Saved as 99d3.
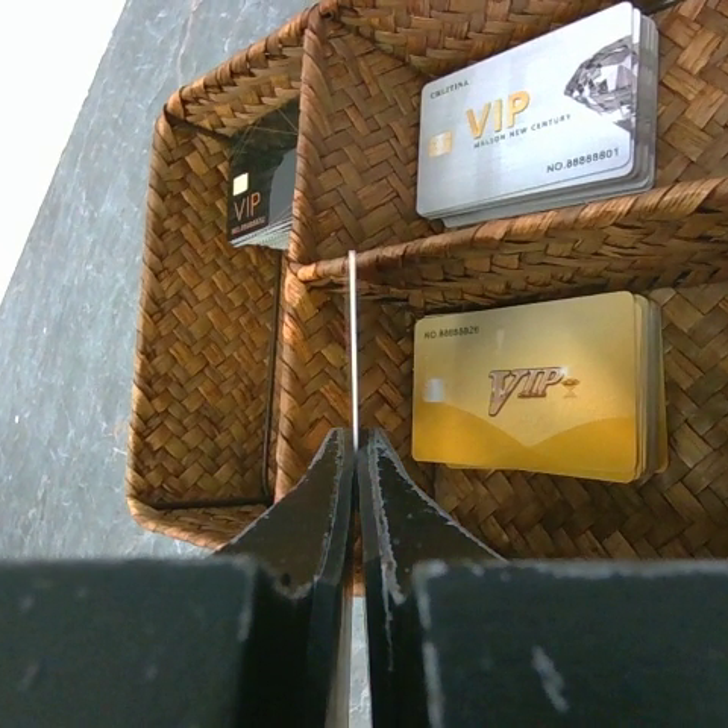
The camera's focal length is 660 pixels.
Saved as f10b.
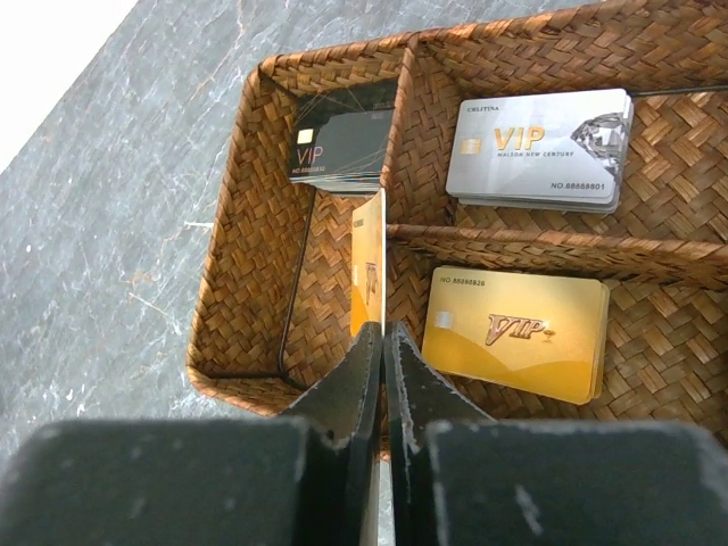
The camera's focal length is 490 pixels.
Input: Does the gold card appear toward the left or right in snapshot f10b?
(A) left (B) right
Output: B
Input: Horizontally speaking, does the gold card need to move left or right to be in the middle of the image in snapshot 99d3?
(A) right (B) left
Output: B
